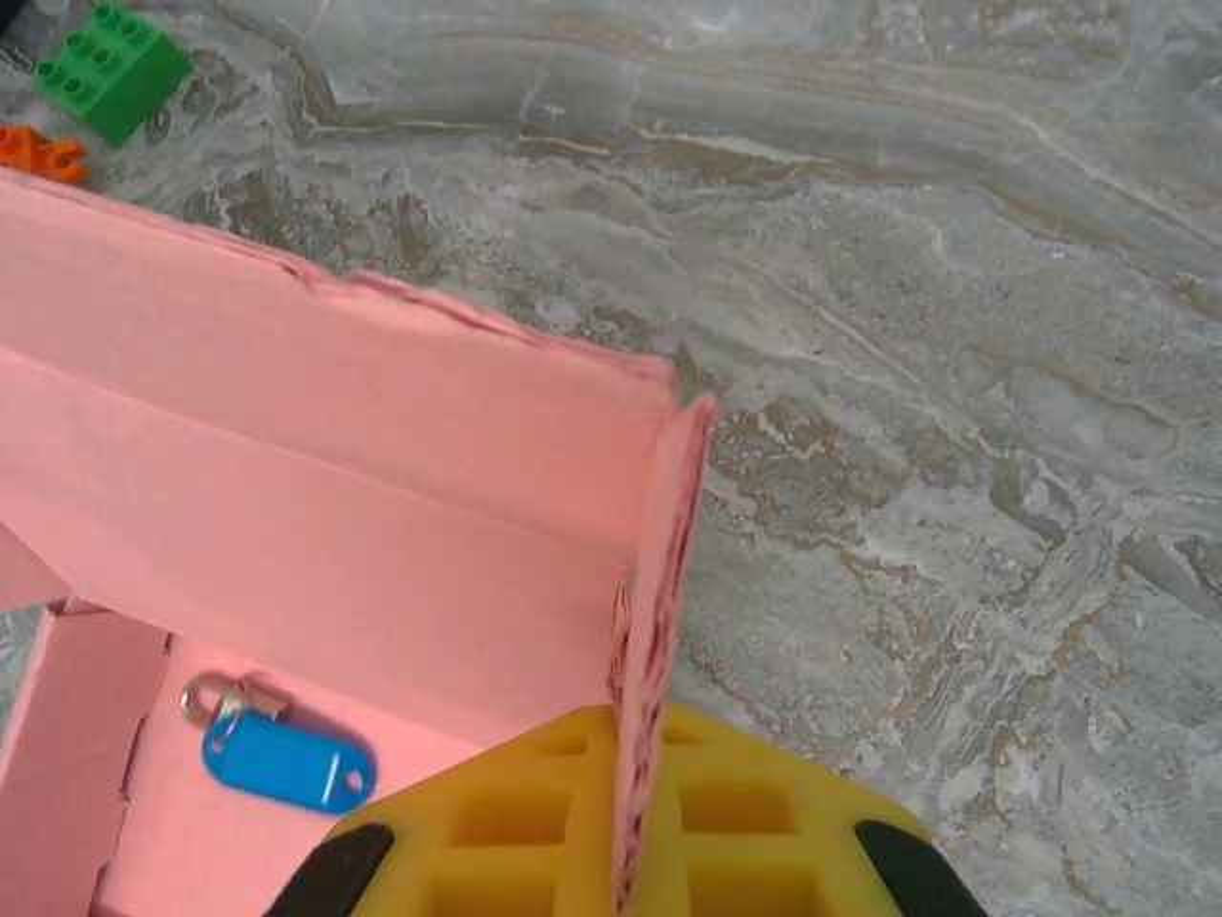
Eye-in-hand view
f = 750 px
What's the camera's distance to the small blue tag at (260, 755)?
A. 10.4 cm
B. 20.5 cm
B
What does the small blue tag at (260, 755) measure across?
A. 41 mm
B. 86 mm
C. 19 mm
C
